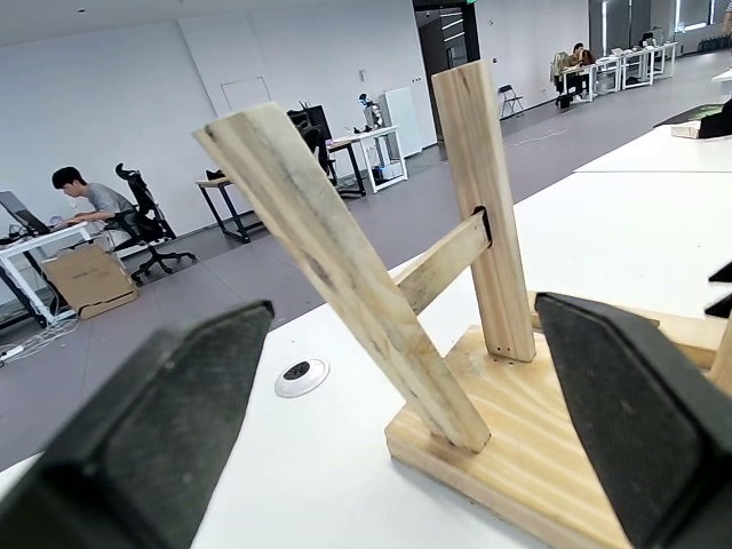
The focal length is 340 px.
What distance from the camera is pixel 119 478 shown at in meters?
0.049

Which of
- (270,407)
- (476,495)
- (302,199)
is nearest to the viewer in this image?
(302,199)

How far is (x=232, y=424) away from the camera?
77 mm

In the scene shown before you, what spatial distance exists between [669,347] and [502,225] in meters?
0.167

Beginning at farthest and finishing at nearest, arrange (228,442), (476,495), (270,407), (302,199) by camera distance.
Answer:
1. (270,407)
2. (476,495)
3. (302,199)
4. (228,442)

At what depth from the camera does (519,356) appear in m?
0.261

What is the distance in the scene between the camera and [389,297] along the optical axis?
0.520ft

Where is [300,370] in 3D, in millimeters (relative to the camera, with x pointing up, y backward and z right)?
(-83, -373, -84)

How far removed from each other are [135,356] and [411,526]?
203mm

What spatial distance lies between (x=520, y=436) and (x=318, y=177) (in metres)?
0.188

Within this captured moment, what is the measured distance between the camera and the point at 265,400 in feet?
1.144

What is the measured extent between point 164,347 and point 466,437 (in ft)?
0.601

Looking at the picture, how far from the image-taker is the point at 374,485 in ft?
0.778

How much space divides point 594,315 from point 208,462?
0.271 ft

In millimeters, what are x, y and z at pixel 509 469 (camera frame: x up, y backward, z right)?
(-99, -195, 74)

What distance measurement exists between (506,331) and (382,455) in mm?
130

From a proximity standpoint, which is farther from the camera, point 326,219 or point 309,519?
point 309,519

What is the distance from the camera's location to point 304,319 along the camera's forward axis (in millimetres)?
467

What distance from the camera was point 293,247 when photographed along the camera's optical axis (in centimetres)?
14.6

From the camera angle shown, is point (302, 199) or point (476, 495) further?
point (476, 495)

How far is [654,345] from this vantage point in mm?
61

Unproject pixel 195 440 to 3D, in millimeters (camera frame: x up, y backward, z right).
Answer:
(-27, -64, -34)

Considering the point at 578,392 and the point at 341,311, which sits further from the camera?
the point at 341,311
